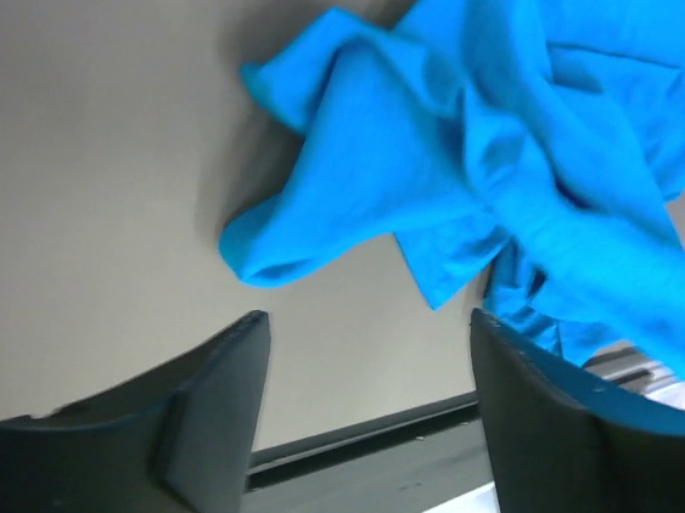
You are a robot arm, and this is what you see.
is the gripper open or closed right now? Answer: The gripper is open, with a wide gap between its fingers.
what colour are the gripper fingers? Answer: dark grey
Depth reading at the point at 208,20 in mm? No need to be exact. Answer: 189mm
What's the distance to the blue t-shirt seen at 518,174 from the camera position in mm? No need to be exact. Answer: 215mm
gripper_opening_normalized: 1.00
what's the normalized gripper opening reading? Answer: The normalized gripper opening reads 1.00.
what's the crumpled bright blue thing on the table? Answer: a piece of cloth, maybe a garment
